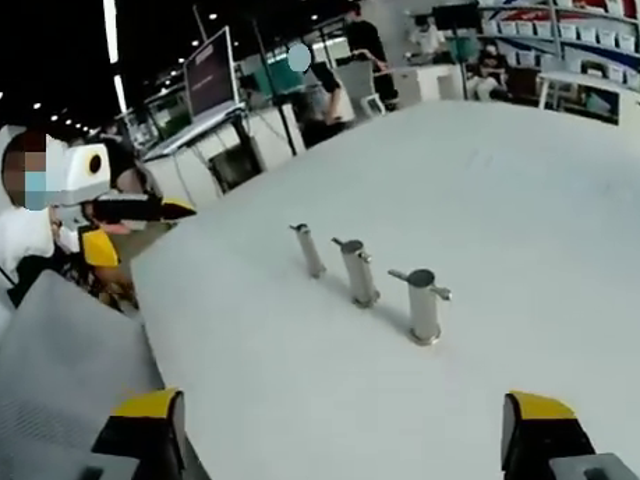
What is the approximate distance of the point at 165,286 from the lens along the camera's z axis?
415 millimetres

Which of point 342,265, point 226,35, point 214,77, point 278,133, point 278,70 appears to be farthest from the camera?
point 278,133

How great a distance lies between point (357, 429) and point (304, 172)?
54.6 centimetres

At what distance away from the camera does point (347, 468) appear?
0.150m

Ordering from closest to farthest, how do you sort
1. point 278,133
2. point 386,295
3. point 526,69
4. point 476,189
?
1. point 386,295
2. point 476,189
3. point 278,133
4. point 526,69

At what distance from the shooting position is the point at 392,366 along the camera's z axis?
208mm

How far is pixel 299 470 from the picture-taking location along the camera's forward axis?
0.156m

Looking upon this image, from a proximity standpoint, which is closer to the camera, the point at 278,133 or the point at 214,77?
the point at 214,77

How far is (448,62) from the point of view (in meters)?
3.154

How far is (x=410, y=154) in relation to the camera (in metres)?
0.569

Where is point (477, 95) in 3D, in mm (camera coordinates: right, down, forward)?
(2153, -2068, 3353)

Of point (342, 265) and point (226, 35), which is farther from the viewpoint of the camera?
point (226, 35)

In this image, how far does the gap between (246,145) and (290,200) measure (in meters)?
0.554

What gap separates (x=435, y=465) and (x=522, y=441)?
0.355 feet

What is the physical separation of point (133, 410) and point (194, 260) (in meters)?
0.403

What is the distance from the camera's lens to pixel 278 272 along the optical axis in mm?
356

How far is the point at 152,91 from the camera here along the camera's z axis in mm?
3799

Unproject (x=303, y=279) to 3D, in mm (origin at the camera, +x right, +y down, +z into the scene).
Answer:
(-19, 44, 330)

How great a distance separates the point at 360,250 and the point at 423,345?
0.092m

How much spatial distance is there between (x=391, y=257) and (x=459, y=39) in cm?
404.3

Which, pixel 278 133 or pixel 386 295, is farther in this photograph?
pixel 278 133

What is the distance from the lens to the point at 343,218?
0.419 meters

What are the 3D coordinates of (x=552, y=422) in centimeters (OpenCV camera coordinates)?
(7.8, 5.8, 6.1)
